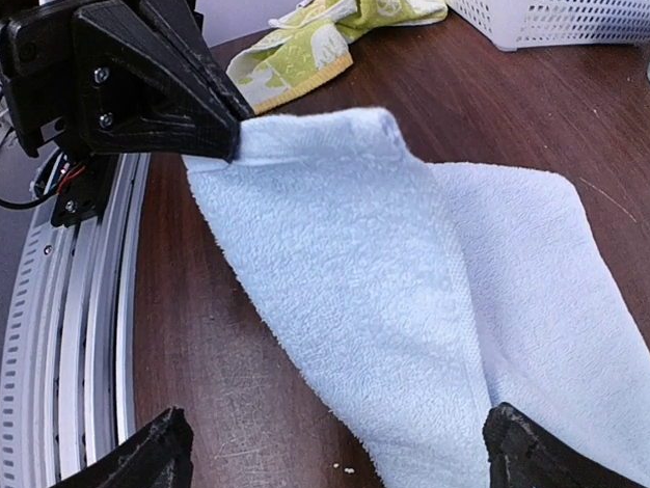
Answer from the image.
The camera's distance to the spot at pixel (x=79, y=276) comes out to 0.239 meters.
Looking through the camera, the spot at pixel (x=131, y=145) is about 0.121 meters away.
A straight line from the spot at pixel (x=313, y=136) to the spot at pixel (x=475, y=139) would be 0.198 meters long.
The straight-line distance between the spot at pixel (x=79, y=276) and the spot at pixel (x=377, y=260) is 0.255 meters.
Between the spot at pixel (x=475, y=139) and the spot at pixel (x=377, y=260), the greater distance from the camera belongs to the spot at pixel (x=475, y=139).
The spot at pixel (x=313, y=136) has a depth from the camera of 0.089 meters.
